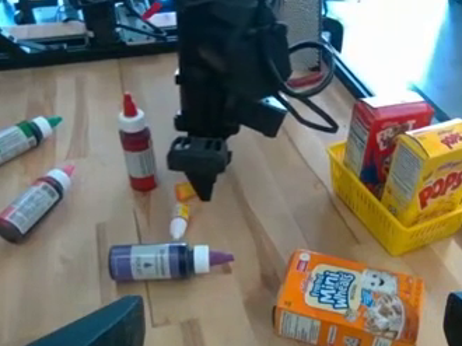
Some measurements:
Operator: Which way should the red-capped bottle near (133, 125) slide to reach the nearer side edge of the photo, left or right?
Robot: Left
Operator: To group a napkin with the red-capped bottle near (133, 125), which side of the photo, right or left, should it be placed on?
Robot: Left
